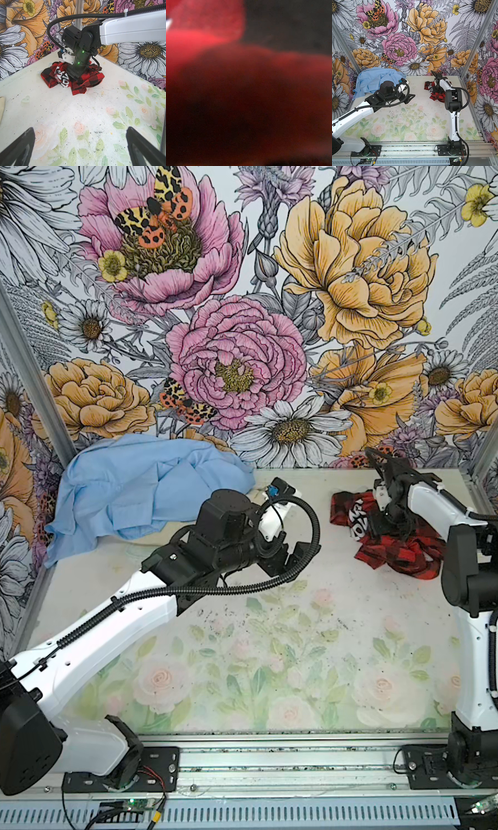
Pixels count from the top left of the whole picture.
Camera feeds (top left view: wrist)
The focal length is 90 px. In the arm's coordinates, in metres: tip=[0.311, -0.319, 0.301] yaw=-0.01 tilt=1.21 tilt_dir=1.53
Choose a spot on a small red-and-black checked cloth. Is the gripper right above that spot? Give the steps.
Small red-and-black checked cloth: at (81, 84)
Where the gripper would land: (72, 159)
Gap right in the image: about 0.024 m
Gap up in the image: about 0.255 m
Image right, in the arm's axes = (cos(yaw), sin(yaw)) = (cos(-0.01), sin(-0.01)) = (1.000, -0.010)
Image up, in the arm's axes = (-sin(yaw), cos(yaw)) = (0.010, 1.000)
Move = gap right * image right + gap up * image up = 0.024 * (1.000, -0.010) + 0.255 * (0.010, 1.000) = (0.027, 0.255) m
Goal = tip + move = (0.311, -0.319) + (0.027, 0.255) = (0.338, -0.064) m
Length of the move = sqrt(0.027^2 + 0.255^2) = 0.256 m
Lined up (within 0.02 m)? 0.256 >= 0.02, so no
